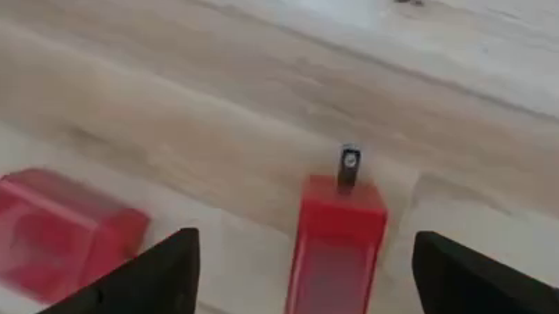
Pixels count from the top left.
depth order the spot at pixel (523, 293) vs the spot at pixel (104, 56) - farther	the spot at pixel (104, 56)
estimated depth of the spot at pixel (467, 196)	7.1 in
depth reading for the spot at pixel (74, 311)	2.5 in
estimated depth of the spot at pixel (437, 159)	7.1 in
